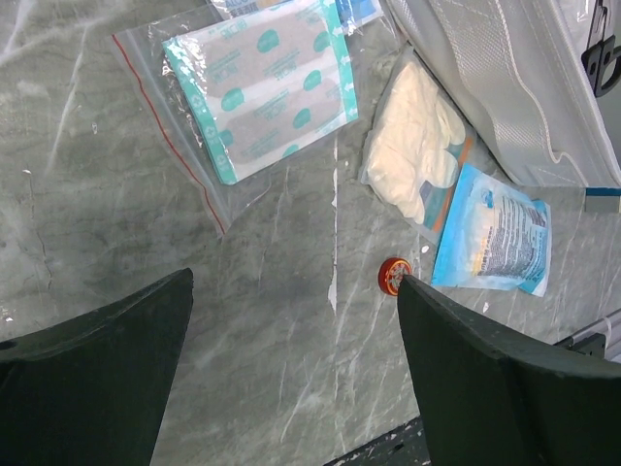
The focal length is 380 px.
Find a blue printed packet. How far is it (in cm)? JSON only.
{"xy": [497, 237], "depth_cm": 31.4}
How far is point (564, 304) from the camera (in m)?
0.44
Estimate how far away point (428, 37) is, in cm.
23.3
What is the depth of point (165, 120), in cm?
16.6
